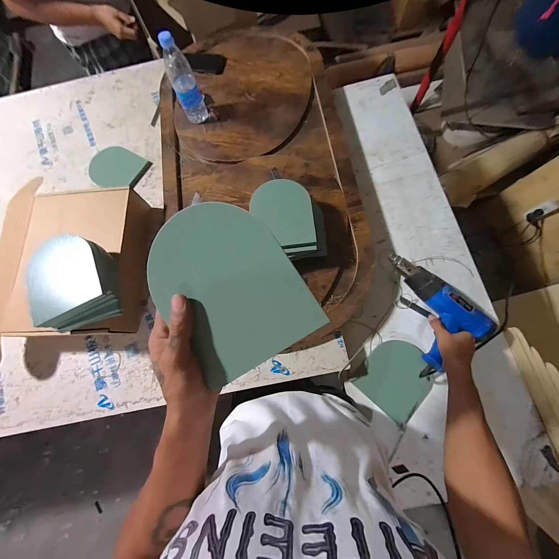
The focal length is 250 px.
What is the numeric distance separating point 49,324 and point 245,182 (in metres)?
0.565

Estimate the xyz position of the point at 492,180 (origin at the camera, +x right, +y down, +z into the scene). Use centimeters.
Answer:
(118.2, -54.7, 137.8)

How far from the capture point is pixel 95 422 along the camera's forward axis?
4.503ft

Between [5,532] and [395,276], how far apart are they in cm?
223.0

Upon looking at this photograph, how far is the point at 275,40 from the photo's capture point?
83.8 cm

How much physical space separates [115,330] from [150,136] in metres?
0.638

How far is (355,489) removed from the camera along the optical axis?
0.244 meters

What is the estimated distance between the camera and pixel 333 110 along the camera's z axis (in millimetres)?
747

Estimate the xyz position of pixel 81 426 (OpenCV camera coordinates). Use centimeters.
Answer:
(-105.5, 78.3, 132.3)

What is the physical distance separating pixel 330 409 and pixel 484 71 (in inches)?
80.56

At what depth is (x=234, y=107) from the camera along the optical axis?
0.778 meters

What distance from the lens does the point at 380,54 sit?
60.36 inches

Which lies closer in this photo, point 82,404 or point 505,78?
point 82,404

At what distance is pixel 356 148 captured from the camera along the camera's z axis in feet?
2.591

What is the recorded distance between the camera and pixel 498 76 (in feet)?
4.611

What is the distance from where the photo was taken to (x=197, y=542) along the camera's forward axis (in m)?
0.197

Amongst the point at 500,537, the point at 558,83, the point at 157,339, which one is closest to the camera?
the point at 157,339

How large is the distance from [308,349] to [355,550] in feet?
1.429

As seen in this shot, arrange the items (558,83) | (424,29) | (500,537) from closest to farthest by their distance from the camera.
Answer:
(500,537)
(558,83)
(424,29)

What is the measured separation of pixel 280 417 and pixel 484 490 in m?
0.299

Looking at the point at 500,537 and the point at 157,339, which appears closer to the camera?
the point at 157,339

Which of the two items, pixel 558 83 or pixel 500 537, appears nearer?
pixel 500 537

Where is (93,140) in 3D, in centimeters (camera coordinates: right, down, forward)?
(-63.3, -47.3, 84.8)
